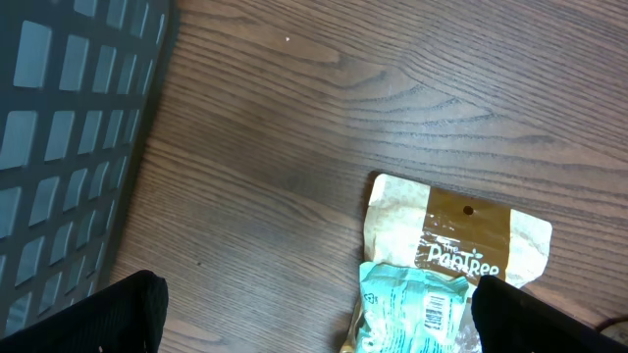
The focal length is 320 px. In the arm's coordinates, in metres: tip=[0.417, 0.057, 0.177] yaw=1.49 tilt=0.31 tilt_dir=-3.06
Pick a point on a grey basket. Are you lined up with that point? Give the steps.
Grey basket: at (85, 50)
Where the gripper would land: (325, 184)
Offset right in the picture ≈ -0.113 m
Offset up in the picture ≈ 0.085 m
Picture right, in the arm's axes = (cos(yaw), sin(yaw)) = (cos(1.49), sin(1.49)) = (0.081, 0.997)
Picture up, in the arm's axes = (-sin(yaw), cos(yaw)) = (-0.997, 0.081)
Move = offset right · picture right + offset up · picture up = -0.113 · (0.081, 0.997) + 0.085 · (-0.997, 0.081) = (-0.094, -0.106) m
Target = tip + move = (0.417, 0.057) + (-0.094, -0.106) = (0.323, -0.049) m
Length of the move = √((-0.094)² + (-0.106)²) = 0.142 m
Lined up (within 0.02 m)? 0.142 ≥ 0.02, so no
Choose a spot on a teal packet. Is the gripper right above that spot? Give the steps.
Teal packet: at (413, 300)
Where the gripper would land: (325, 184)
Offset right in the picture ≈ 0.067 m
Offset up in the picture ≈ -0.078 m
Picture right, in the arm's axes = (cos(yaw), sin(yaw)) = (cos(1.49), sin(1.49)) = (0.081, 0.997)
Picture up, in the arm's axes = (-sin(yaw), cos(yaw)) = (-0.997, 0.081)
Move = offset right · picture right + offset up · picture up = 0.067 · (0.081, 0.997) + (-0.078) · (-0.997, 0.081) = (0.083, 0.060) m
Target = tip + move = (0.417, 0.057) + (0.083, 0.060) = (0.500, 0.117) m
Length of the move = √(0.083² + 0.060²) = 0.102 m
Lined up (within 0.02 m)? 0.102 ≥ 0.02, so no
